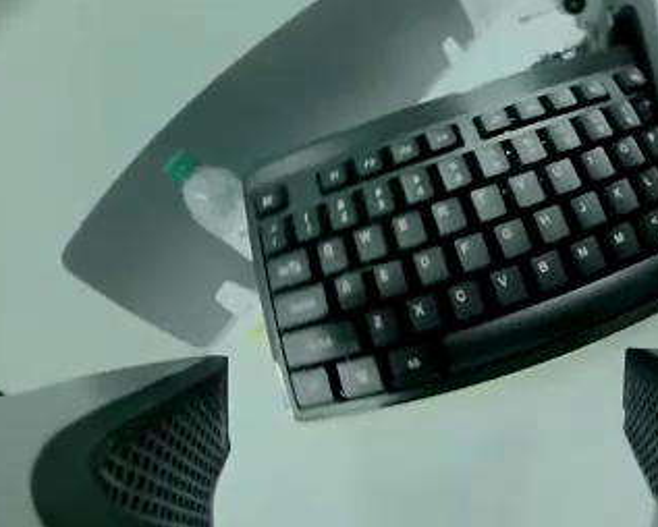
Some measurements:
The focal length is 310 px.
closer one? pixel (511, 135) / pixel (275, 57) pixel (511, 135)
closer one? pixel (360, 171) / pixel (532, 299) pixel (532, 299)
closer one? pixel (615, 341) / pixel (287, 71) pixel (615, 341)
